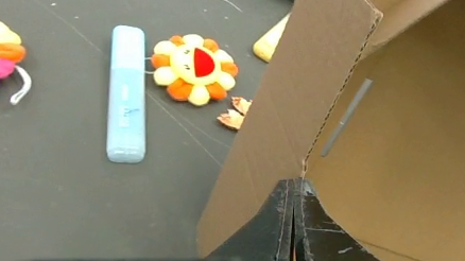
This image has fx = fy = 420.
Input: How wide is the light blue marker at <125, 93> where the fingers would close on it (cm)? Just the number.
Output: 2.3
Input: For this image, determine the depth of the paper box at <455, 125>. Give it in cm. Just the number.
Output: 24.2
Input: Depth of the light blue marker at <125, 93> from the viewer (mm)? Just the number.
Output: 283
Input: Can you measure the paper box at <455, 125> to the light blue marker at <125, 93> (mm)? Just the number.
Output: 215
